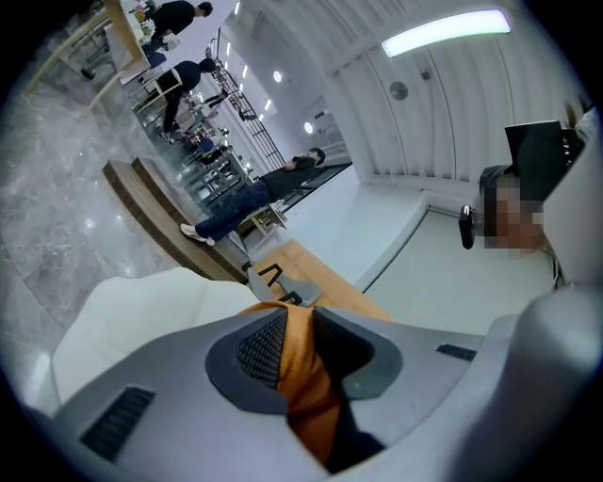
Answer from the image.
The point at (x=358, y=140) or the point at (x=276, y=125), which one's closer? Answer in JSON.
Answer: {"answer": "point at (x=358, y=140)"}
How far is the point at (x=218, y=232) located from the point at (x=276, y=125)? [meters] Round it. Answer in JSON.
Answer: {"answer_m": 6.1}
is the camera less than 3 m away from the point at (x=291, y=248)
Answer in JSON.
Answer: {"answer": true}
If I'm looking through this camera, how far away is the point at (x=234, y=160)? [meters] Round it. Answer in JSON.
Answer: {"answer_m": 1.8}
